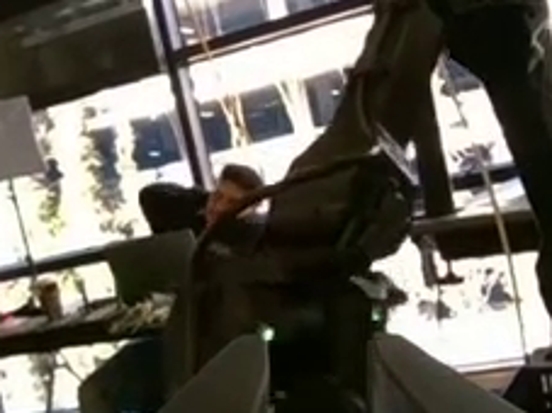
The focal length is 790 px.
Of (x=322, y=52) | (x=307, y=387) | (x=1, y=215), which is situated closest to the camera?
(x=307, y=387)

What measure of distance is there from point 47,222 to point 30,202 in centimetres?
12.5

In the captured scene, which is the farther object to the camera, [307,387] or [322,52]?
[322,52]

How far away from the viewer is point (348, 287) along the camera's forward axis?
41.5cm

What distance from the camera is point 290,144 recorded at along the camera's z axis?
11.143 ft

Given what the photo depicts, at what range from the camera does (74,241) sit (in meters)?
3.61

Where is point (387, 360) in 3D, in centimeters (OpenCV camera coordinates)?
(1.4, 1.9, 9.7)

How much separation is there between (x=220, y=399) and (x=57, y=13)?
371.1 centimetres

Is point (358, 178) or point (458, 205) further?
point (458, 205)

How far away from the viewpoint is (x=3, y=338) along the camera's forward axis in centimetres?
225.8

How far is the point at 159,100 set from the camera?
3.50 metres

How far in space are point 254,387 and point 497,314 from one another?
3.21 metres

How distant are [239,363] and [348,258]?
32.4cm

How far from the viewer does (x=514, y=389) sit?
692 mm

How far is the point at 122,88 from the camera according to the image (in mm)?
3522

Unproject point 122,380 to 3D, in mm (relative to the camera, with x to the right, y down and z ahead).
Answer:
(-518, 585, 2593)

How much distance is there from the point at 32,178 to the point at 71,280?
3.360 feet

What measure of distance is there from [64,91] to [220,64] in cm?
74.5

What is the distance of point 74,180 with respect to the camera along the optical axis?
11.806 ft

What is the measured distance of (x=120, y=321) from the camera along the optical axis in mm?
2146

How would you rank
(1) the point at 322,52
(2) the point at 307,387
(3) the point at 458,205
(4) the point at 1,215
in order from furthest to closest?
(4) the point at 1,215, (1) the point at 322,52, (3) the point at 458,205, (2) the point at 307,387

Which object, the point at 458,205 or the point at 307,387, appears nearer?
the point at 307,387

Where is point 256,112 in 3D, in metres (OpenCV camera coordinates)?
(-0.092, -0.400, 3.423)
